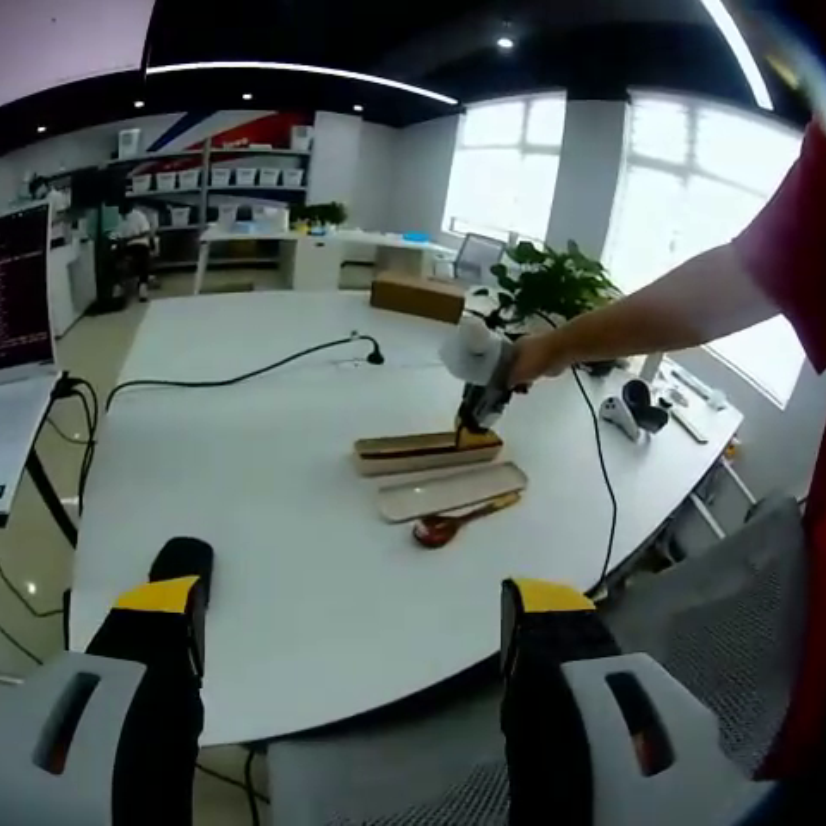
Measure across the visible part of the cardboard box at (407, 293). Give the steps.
Real size ≈ 30.0 cm
Opposite edges: (372, 287), (463, 305)
Size in pixels = √((463 - 372)² + (305 - 287)²) = 93 px
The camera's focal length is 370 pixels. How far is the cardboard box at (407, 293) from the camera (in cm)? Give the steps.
Depth = focal length · real size / size in pixels = 370 · 30.0 / 93 = 119.4 cm
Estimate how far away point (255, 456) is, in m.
0.484
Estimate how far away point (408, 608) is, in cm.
32.6
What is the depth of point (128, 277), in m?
3.778
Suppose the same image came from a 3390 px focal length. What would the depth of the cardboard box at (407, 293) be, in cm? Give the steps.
Depth = focal length · real size / size in pixels = 3390 · 30.0 / 93 = 1093.5 cm
